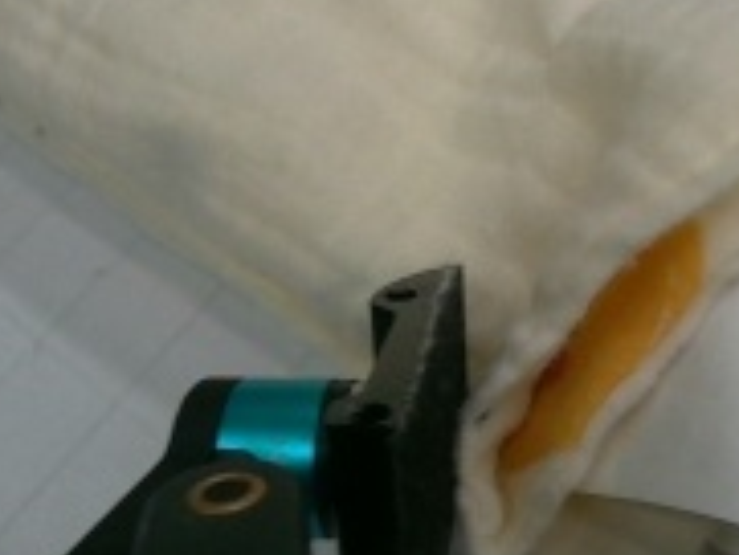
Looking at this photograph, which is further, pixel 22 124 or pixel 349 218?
pixel 22 124

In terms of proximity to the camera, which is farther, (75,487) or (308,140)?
(75,487)

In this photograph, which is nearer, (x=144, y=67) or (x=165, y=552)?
(x=165, y=552)

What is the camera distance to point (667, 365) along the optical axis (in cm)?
8.1

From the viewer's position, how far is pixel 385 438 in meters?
0.067

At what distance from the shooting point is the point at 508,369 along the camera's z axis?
0.276 ft

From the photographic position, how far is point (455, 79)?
106 mm

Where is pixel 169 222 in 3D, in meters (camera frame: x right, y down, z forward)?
(-0.030, -0.008, 0.145)

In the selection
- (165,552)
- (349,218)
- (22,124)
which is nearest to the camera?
(165,552)

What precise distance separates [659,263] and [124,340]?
3.49 inches

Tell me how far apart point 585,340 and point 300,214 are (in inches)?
1.52

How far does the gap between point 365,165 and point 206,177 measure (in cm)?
2.2

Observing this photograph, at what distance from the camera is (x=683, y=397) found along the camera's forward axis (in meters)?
0.079

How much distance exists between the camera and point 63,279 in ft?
0.501

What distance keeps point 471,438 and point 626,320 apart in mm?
19

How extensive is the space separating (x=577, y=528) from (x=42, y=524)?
3.12 inches

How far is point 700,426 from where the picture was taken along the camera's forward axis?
0.251 feet

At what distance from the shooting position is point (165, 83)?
120mm

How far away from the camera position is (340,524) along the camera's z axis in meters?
0.070

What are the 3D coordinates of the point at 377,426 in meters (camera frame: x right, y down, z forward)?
(0.001, 0.011, 0.068)

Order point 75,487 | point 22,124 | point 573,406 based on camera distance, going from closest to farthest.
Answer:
point 573,406
point 75,487
point 22,124

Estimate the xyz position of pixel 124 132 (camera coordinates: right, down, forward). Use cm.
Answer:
(-3.1, -1.9, 12.6)
